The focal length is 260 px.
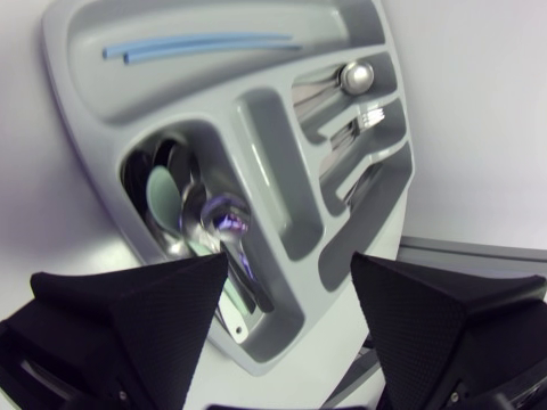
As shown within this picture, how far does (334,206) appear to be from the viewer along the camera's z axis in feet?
0.71

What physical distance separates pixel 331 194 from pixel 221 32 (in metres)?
0.17

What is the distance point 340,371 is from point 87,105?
18.64 inches

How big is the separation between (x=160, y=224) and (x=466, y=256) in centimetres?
55.1

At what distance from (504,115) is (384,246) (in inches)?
17.12

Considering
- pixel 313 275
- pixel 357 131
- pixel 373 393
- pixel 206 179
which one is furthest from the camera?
pixel 373 393

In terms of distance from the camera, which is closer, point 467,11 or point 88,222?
point 88,222

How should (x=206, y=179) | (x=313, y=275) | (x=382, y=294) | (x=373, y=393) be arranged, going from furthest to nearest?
(x=373, y=393), (x=313, y=275), (x=206, y=179), (x=382, y=294)

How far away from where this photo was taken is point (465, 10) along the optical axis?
0.32 m

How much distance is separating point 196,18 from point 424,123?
1.977 feet

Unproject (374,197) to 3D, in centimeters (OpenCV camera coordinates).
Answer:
(12.9, -0.9, 31.4)

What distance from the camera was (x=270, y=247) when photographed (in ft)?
0.55

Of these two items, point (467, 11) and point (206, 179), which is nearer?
point (206, 179)

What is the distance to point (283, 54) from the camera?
0.21 metres

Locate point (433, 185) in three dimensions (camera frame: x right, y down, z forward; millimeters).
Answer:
(446, -52, 625)

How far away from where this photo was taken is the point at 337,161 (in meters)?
0.28

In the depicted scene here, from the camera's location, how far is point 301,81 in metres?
0.23

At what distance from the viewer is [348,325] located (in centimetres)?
35.7

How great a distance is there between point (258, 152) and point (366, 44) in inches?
9.21

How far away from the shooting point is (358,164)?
0.931ft

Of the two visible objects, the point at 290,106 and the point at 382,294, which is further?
the point at 290,106

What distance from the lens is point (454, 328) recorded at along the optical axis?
0.04m

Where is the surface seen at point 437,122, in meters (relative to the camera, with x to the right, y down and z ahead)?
(0.404, -0.203, 0.528)
